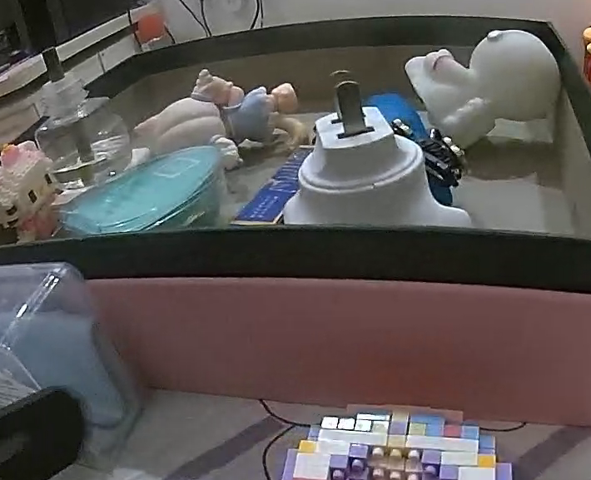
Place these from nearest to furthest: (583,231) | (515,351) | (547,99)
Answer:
(515,351) → (583,231) → (547,99)

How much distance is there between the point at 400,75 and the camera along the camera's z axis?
11.78 inches

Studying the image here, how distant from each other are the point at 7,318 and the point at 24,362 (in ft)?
0.047

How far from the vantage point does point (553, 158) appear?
22.1 centimetres

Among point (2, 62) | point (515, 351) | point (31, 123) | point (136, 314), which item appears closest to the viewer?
point (515, 351)

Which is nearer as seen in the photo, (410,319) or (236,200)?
(410,319)

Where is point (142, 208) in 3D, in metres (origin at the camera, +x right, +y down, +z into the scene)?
(-0.055, -0.013, 0.180)

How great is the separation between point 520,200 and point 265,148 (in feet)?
0.423

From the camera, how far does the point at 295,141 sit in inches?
10.19

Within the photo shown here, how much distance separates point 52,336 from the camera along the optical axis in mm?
118

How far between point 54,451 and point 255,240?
63mm

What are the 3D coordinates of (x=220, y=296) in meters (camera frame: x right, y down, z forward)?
(-0.018, 0.013, 0.122)

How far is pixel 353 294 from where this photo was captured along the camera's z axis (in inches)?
4.35

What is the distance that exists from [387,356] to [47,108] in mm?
195

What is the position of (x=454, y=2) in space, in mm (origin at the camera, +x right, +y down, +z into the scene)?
(337, -589, 1097)

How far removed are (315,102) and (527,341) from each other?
0.250 m

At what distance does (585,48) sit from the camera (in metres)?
0.965

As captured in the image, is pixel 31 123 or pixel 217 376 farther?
pixel 31 123

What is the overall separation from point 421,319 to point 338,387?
0.113 ft

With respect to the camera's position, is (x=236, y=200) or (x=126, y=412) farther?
(x=236, y=200)

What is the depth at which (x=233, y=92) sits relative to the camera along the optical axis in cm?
25.6

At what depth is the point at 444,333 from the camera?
109 mm

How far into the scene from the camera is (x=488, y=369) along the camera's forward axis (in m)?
0.111
